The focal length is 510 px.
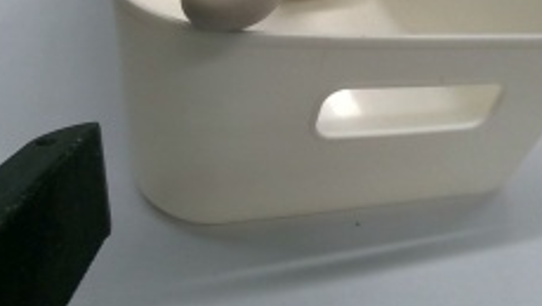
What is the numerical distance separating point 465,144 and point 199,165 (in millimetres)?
105

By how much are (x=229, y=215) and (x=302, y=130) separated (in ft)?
0.17

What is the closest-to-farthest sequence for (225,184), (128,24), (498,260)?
(128,24), (225,184), (498,260)

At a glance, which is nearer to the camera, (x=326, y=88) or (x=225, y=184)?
(x=326, y=88)

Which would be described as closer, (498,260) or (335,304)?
(335,304)

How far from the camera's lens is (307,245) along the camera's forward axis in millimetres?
210

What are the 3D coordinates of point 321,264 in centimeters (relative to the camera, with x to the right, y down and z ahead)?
(2.0, 4.4, 20.5)

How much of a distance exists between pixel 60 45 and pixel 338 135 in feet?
0.59

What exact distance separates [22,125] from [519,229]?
23.0 cm

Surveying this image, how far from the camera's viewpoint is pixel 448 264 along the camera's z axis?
8.42 inches

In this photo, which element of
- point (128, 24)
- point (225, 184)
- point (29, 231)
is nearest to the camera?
point (29, 231)

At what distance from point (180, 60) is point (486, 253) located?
0.16 m

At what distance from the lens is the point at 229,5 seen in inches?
4.77

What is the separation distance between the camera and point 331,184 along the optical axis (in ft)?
0.66

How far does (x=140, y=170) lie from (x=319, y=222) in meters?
0.08

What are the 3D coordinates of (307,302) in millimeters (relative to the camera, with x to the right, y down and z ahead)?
(13, 55, 192)

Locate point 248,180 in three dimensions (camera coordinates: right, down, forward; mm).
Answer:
(-8, 10, 188)

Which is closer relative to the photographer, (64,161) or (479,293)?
(64,161)

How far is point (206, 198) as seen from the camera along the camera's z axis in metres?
0.19

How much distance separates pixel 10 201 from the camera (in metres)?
0.07

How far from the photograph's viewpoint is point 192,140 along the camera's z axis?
168mm

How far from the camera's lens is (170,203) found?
198 millimetres

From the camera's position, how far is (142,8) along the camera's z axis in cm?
13.7
